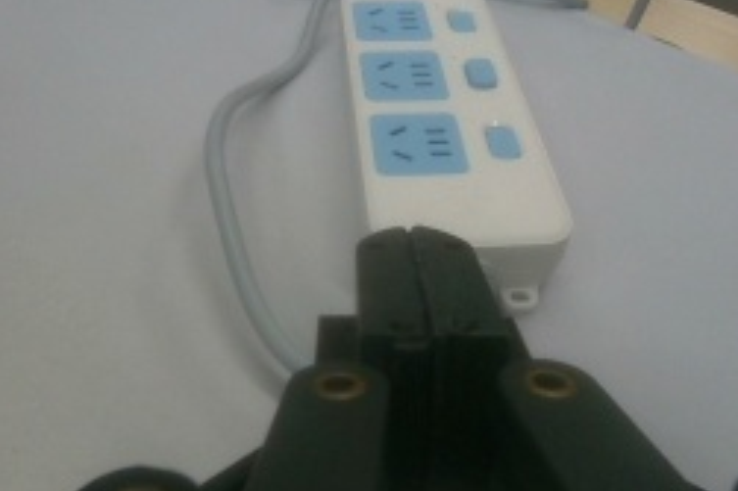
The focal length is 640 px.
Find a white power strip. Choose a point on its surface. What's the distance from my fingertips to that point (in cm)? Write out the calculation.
Where the fingertips would meet: pixel (402, 275), depth ≈ 11.2 cm
White power strip: pixel (460, 177), depth ≈ 23.0 cm
Ahead = object depth − fingertip depth = 23.0 − 11.2 = 11.8 cm
Right of the fingertips ≈ 3.0 cm
Down from the fingertips ≈ -2.8 cm
Total distance = √(ahead² + right² + down²) = √(11.8² + 3.0² + (-2.8)²) = 12.5 cm
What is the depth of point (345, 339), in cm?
8.9
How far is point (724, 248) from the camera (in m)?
0.253
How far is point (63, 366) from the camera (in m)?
0.211
